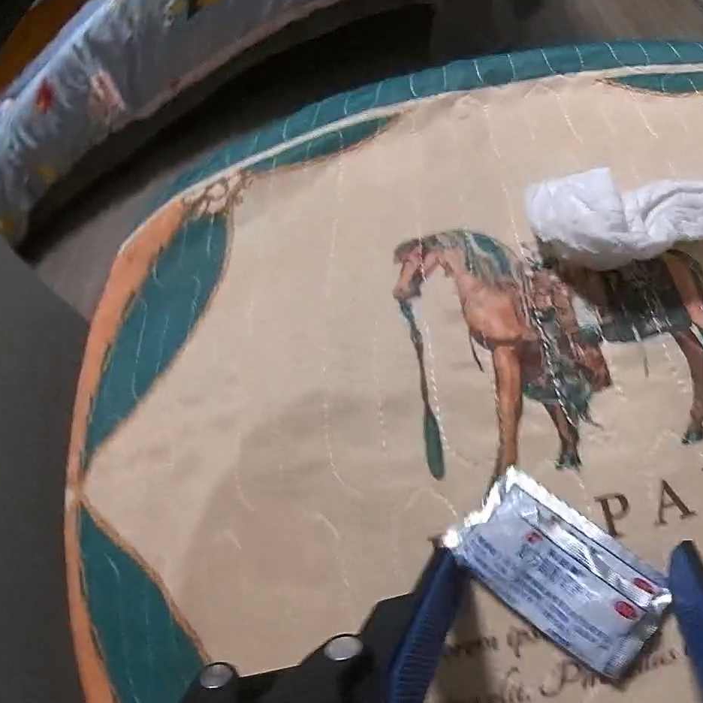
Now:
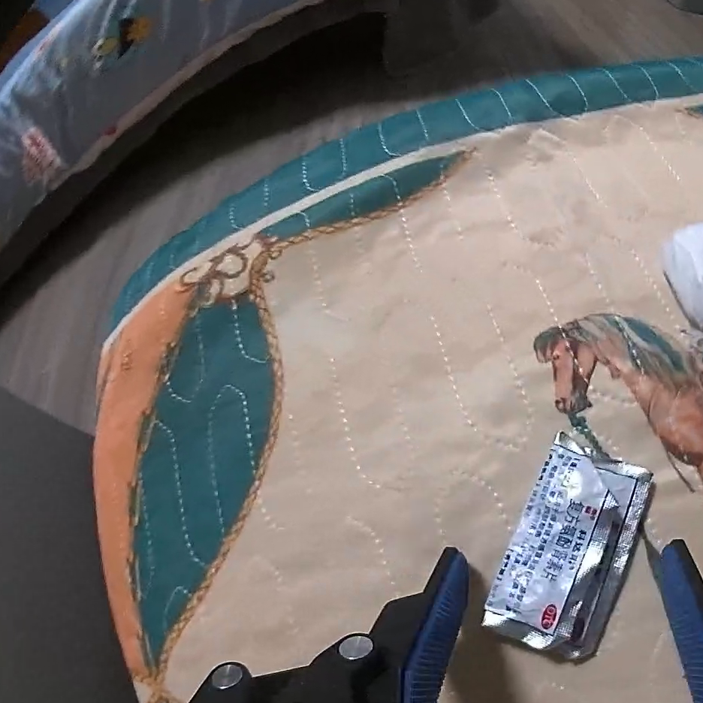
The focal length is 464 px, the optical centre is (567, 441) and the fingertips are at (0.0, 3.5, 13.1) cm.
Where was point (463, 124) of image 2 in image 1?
[407, 92]
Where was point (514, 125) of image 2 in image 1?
[446, 93]
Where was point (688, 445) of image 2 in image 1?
[490, 332]
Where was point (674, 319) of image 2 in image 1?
[519, 238]
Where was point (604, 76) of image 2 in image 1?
[539, 53]
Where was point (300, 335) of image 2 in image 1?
[247, 242]
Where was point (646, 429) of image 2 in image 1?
[458, 316]
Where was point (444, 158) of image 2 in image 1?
[383, 117]
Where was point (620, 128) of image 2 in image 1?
[538, 95]
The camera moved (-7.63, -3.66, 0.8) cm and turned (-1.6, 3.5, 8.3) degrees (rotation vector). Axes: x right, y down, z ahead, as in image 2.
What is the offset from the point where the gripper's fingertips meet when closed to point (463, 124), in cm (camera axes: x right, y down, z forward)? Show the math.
Same point in image 1: (407, 92)
Lens distortion: too large to triangulate
Depth ~ 16.3 cm
Right of the camera ~ -4.5 cm
Down from the camera ~ -13.8 cm
From the fingertips = (right, down, depth) - fingertips = (-4.5, -13.8, 16.3) - (0.0, 3.5, 13.1) = (-4.5, -17.3, 3.2) cm
Between the fingers? no
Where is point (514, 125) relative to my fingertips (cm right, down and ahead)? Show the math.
Same point in image 1: (446, 93)
Lens distortion: too large to triangulate
Depth ~ 16.6 cm
Right of the camera ~ -2.3 cm
Down from the camera ~ -13.7 cm
From the fingertips = (right, down, depth) - fingertips = (-2.3, -13.7, 16.6) - (0.0, 3.5, 13.1) = (-2.3, -17.2, 3.5) cm
Between the fingers? no
